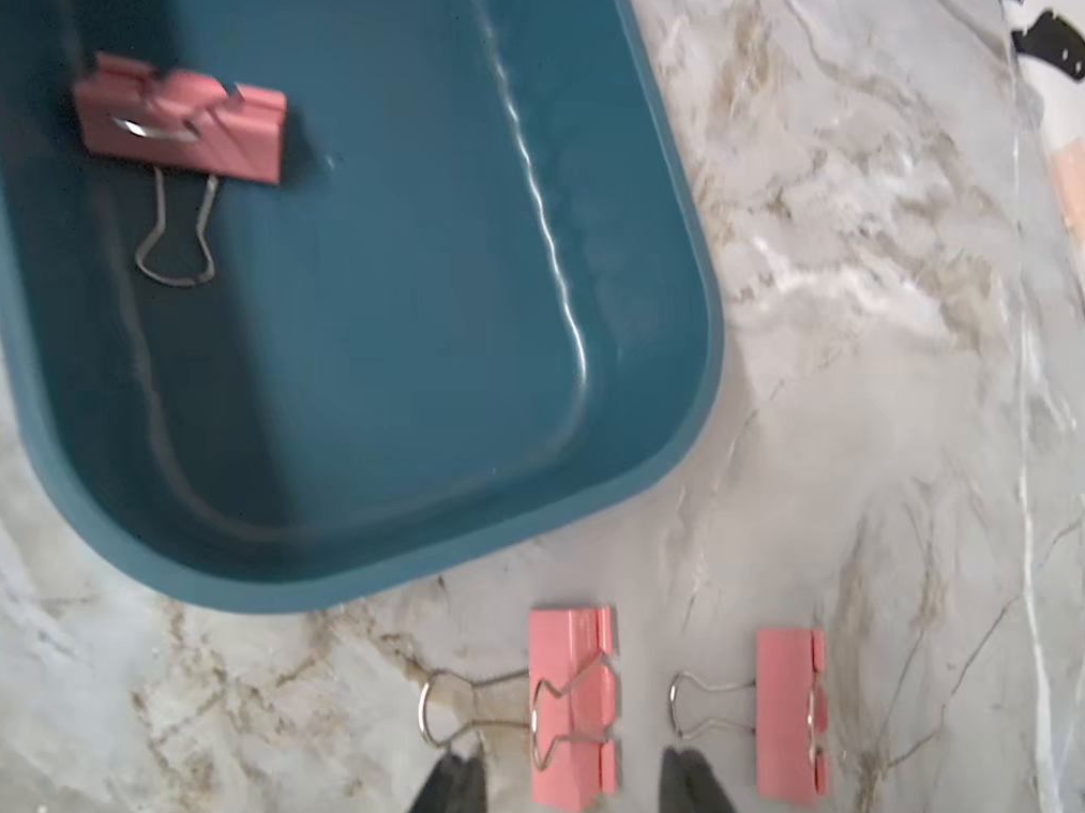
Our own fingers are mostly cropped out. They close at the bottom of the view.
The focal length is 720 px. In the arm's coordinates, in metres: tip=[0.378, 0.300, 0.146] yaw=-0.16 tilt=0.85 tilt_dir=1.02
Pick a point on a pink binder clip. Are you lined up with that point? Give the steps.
Pink binder clip: at (785, 683)
Going straight down, the gripper lands at: (397, 696)
Gap right in the image ≈ 0.129 m
Gap up in the image ≈ 0.002 m
Image right, in the arm's axes = (cos(yaw), sin(yaw)) = (cos(-0.16), sin(-0.16)) = (0.987, -0.159)
Image up, in the arm's axes = (-sin(yaw), cos(yaw)) = (0.159, 0.987)
Move = gap right × image right + gap up × image up = 0.129 × (0.987, -0.159) + 0.002 × (0.159, 0.987) = (0.128, -0.019) m
Goal = tip + move = (0.378, 0.300) + (0.128, -0.019) = (0.506, 0.281) m
Length of the move = √(0.128² + (-0.019)²) = 0.129 m
Lined up (within 0.02 m)? 0.129 ≥ 0.02, so no
